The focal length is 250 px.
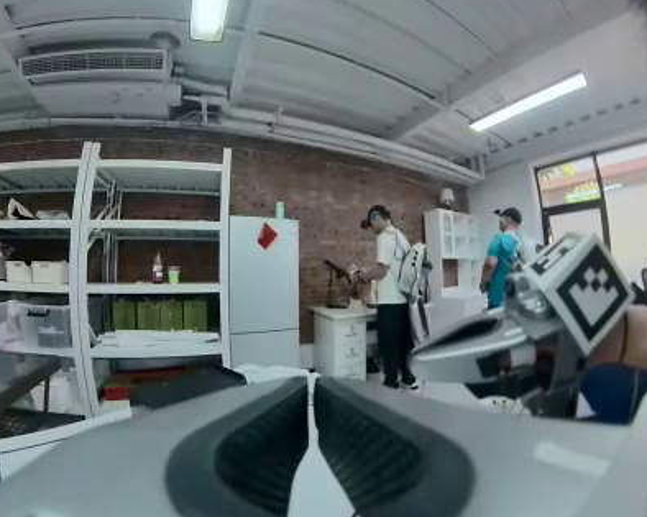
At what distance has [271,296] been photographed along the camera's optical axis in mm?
1774

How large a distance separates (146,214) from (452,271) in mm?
3930

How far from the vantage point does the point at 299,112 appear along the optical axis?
2.58m

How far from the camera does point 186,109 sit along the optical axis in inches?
79.41

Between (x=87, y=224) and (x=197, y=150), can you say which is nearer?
(x=87, y=224)

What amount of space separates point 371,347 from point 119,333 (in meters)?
2.32

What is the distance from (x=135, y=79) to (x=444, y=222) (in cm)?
377.3

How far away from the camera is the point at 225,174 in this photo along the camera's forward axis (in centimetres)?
163.8

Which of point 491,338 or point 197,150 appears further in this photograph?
point 197,150

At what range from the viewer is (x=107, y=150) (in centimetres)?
175.3

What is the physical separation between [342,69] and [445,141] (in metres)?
2.11

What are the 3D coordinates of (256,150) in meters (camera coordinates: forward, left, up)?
(2.438, 0.695, 1.157)

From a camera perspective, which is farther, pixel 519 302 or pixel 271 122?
pixel 271 122

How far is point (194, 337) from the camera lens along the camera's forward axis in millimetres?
1598

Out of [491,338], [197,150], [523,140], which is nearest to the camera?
[491,338]

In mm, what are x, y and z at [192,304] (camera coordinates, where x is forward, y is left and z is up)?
(1704, 980, -352)

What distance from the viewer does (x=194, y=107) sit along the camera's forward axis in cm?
203.8

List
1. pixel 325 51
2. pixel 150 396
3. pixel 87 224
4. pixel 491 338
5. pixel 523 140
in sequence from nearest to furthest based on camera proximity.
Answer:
1. pixel 491 338
2. pixel 150 396
3. pixel 87 224
4. pixel 325 51
5. pixel 523 140

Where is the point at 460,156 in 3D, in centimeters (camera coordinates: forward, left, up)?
(377.8, -234.2, 171.1)

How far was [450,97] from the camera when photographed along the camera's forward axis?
7.060ft

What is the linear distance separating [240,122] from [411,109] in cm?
193.0

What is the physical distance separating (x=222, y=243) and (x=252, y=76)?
5.388ft

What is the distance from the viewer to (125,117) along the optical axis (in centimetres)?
174.3
